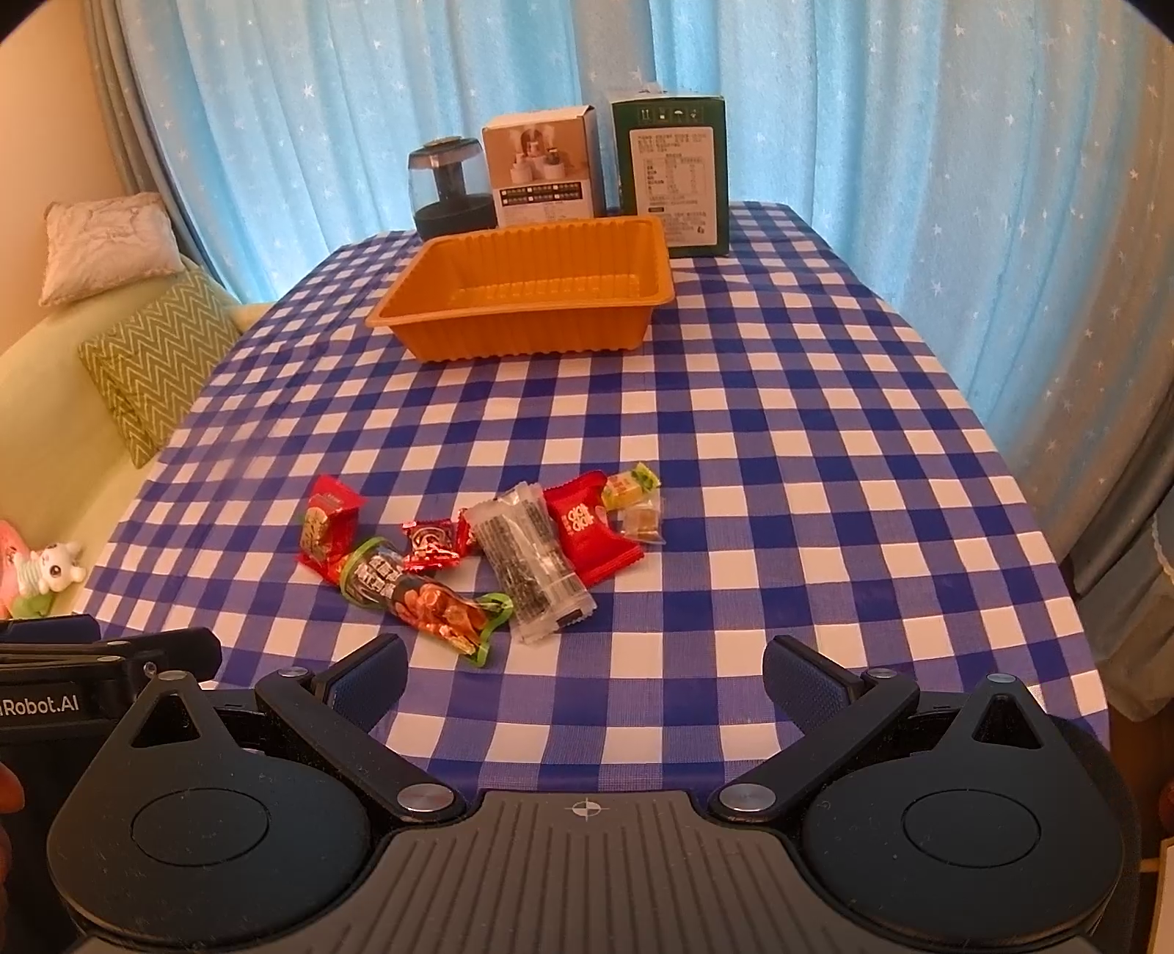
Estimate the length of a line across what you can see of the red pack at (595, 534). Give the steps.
Real size ≈ 6.2 cm
Edges: (570, 482), (613, 573)
Size in the image = √((613 - 570)² + (573 - 482)²) = 101 px
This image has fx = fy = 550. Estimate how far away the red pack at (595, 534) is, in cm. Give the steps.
Depth = focal length · real size / size in the image = 550 · 6.2 / 101 = 33.8 cm
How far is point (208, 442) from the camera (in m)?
0.480
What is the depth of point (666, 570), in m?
0.322
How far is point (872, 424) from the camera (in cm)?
38.6
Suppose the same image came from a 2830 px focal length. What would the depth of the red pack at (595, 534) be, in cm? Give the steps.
Depth = focal length · real size / size in the image = 2830 · 6.2 / 101 = 173.7 cm
